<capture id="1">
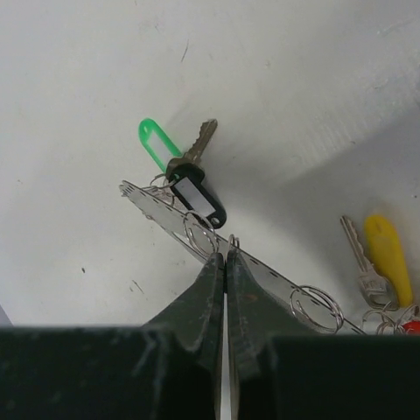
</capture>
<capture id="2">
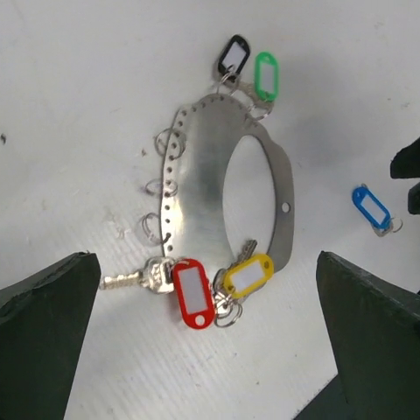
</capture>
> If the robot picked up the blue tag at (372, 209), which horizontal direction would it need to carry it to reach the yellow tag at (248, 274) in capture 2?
Left.
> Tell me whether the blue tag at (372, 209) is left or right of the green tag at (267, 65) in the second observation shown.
Right.
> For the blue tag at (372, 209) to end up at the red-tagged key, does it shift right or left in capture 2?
Left.
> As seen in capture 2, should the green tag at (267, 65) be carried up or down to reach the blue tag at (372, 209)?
Down.
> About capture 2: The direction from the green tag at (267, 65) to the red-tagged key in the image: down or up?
Down.
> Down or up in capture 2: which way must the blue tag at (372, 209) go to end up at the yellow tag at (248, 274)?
Down.
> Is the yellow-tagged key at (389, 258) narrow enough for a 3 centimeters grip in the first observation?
Yep.
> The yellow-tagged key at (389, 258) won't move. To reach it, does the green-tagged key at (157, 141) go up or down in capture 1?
Down.
